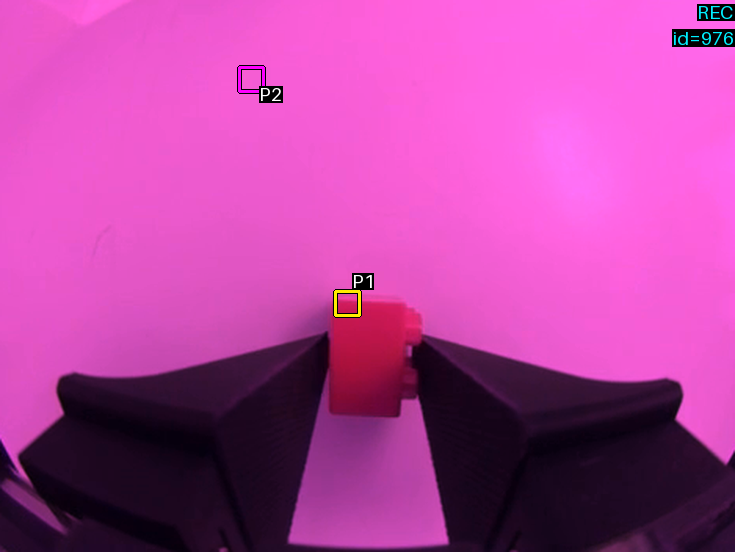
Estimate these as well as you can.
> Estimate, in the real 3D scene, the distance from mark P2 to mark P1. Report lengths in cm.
10 centimetres
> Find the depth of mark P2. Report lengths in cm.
12 centimetres
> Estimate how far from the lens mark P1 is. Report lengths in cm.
10 centimetres
